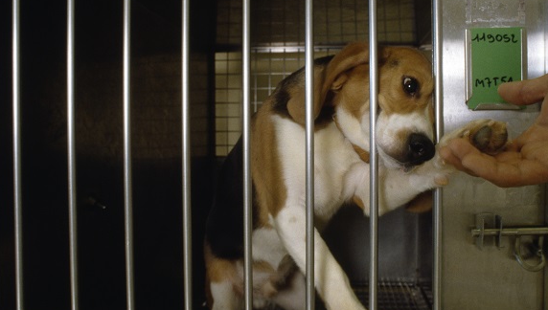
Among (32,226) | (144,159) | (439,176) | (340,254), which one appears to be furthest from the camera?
(340,254)

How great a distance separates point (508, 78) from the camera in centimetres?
78

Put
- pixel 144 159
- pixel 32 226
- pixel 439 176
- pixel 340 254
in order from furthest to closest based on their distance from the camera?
pixel 340 254 > pixel 144 159 > pixel 32 226 > pixel 439 176

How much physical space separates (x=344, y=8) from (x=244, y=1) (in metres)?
0.78

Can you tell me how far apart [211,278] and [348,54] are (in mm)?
793

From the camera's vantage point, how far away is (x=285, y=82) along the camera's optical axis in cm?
120

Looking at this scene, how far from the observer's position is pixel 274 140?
111 centimetres

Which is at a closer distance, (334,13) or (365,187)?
(365,187)

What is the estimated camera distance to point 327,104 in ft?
3.67

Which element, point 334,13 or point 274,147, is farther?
point 334,13

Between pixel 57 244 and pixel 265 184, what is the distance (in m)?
0.51

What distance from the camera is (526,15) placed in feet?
2.56

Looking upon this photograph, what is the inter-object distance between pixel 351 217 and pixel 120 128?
2.84ft

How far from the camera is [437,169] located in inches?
33.8

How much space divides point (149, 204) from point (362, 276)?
0.82 metres

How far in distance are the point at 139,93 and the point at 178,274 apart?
0.66 m

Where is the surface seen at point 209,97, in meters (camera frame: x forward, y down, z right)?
(1.69, -0.22, -0.25)

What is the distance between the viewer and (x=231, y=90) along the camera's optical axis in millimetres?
1712

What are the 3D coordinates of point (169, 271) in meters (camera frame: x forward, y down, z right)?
(1.47, 0.39, -0.35)

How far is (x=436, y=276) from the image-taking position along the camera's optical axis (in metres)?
0.78

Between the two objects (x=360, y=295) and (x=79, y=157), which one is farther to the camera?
(x=360, y=295)

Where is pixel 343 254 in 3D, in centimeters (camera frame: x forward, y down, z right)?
(161, 37, 26)

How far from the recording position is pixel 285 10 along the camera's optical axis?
1560 mm
